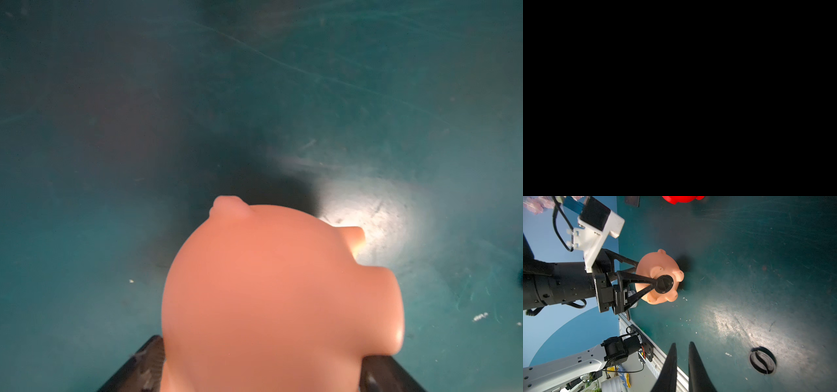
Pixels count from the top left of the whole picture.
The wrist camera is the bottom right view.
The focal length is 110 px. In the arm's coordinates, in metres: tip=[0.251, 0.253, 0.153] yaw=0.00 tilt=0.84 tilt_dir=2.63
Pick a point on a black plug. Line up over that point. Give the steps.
Black plug: pixel (664, 284)
Spot straight below the gripper: (736, 314)
Gap right in the picture ≈ -0.120 m
Gap up in the picture ≈ 0.048 m
Picture right, in the arm's axes = (cos(yaw), sin(yaw)) = (cos(0.00), sin(0.00)) = (1.000, 0.000)
Picture up, in the arm's axes = (-sin(yaw), cos(yaw)) = (0.000, 1.000)
Move = gap right × picture right + gap up × picture up = -0.120 × (1.000, 0.000) + 0.048 × (0.000, 1.000) = (-0.120, 0.048) m
Target = tip + move = (0.251, 0.253) + (-0.120, 0.048) = (0.131, 0.301) m
Distance to move = √((-0.120)² + 0.048²) = 0.129 m
Lined up before moving (within 0.02 m)? 0.129 ≥ 0.02, so no
